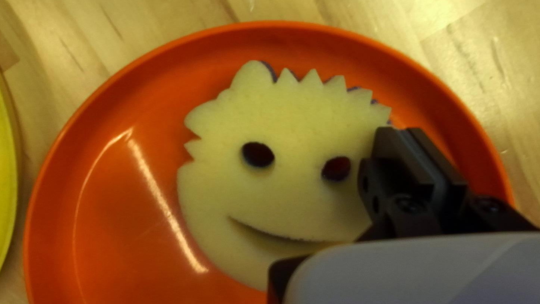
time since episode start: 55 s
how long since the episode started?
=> It's been 55 s since the episode started.
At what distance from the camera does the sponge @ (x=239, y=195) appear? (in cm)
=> 18.0
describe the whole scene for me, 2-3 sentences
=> A pale yellow sponge cut like a smiling face with spiky hair sits on a round orange plate. The plate is on a light wooden surface, with the edge of something yellow at the left. A black gripper with a pale grey body comes in from the lower right, over the side of the sponge.
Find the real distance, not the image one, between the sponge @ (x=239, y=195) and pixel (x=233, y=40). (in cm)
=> 7.2
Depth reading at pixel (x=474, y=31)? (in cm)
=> 20.5
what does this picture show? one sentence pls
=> A robot gripper is over a yellow smiley-face sponge lying on an orange plate on a wooden surface.
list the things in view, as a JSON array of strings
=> ["yellow smiley-face sponge", "orange plate", "wooden surface", "yellow curved edge of an object", "black and grey gripper"]
